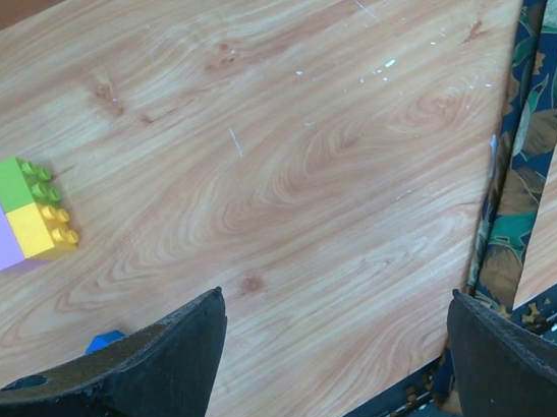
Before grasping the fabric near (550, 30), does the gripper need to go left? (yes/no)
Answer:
no
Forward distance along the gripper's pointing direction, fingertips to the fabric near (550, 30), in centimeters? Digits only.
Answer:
26.3
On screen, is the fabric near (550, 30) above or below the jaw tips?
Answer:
above
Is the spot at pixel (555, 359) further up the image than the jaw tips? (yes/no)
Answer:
no
